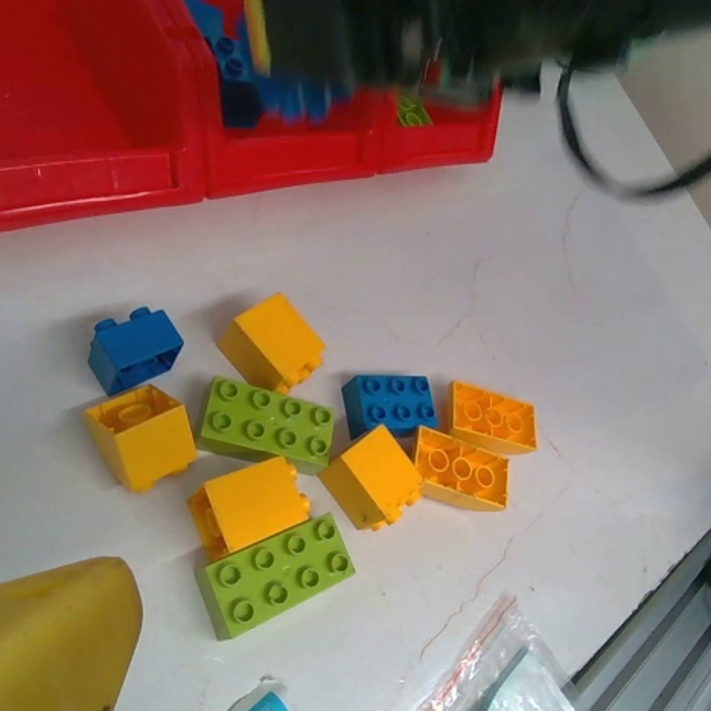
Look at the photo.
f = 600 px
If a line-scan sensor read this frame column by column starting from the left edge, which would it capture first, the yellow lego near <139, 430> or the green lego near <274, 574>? the yellow lego
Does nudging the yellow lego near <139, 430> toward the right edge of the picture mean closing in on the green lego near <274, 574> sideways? yes
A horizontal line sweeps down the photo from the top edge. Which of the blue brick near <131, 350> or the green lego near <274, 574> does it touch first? the blue brick
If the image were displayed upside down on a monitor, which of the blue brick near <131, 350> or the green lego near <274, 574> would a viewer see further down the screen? the blue brick
